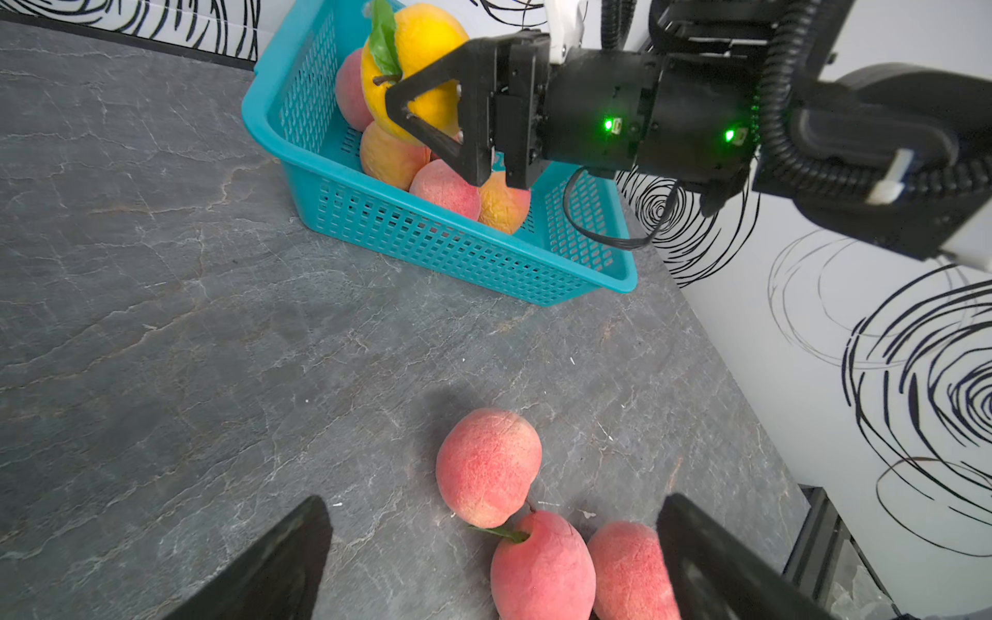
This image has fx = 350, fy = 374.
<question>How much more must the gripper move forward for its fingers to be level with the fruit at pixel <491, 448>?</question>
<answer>~11.2 cm</answer>
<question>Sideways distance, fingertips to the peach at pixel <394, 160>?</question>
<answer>left 9.6 cm</answer>
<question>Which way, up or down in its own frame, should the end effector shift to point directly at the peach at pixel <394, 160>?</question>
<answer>up</answer>
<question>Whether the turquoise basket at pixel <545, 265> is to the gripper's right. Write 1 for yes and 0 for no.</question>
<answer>1</answer>
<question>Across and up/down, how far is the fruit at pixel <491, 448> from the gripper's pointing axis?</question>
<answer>left 0.1 cm, down 9.8 cm</answer>
